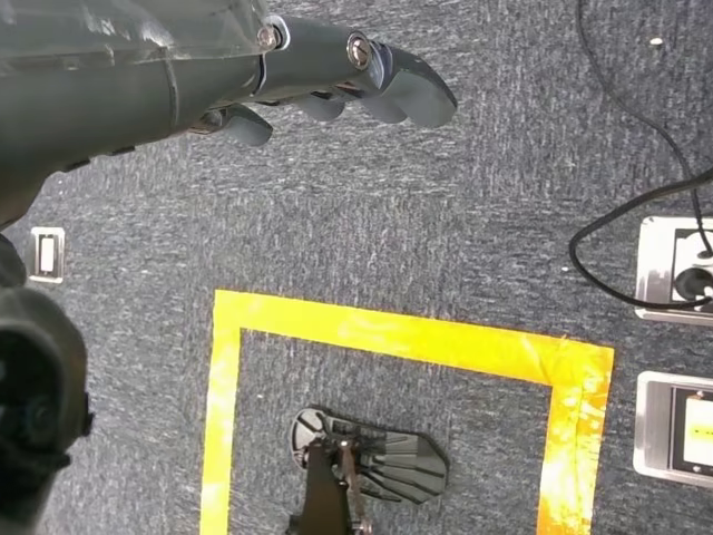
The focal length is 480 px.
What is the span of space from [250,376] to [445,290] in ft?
1.192

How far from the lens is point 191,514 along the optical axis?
0.870 m

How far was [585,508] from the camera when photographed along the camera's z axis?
59.0 centimetres

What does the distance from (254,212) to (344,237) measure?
17.2 centimetres

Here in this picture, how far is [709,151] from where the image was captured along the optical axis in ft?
1.759

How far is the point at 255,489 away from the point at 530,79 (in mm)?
748

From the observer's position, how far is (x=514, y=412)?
24.52 inches

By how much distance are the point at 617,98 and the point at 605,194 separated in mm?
110

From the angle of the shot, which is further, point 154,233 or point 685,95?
point 154,233

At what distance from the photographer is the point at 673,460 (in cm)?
54.8

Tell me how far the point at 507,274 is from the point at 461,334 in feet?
0.325

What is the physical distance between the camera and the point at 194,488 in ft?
2.831

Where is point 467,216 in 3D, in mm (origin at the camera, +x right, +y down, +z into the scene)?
(145, -67, 642)

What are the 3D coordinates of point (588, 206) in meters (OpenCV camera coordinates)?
(0.274, -0.072, 0.583)

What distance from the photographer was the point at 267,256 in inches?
30.62

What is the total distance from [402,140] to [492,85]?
0.444 ft

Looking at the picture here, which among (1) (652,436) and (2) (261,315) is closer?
(1) (652,436)

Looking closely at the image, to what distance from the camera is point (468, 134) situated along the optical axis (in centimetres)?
64.0

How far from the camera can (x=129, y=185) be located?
36.04 inches

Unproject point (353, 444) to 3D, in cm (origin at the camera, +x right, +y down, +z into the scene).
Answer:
(-0.5, 25.0, 68.2)
